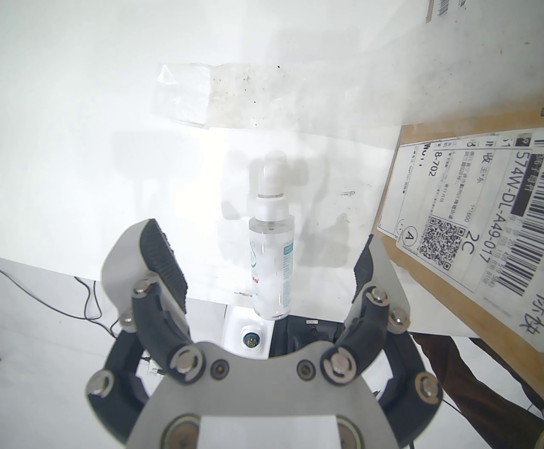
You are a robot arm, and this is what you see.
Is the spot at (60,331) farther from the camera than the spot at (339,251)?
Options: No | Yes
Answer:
Yes
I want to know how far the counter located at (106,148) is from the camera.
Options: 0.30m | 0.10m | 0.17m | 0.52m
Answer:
0.17m
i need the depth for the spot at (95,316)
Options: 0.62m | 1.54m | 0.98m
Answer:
0.98m
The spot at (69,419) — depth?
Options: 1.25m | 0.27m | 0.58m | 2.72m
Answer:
1.25m
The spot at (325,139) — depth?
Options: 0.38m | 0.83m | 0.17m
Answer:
0.17m
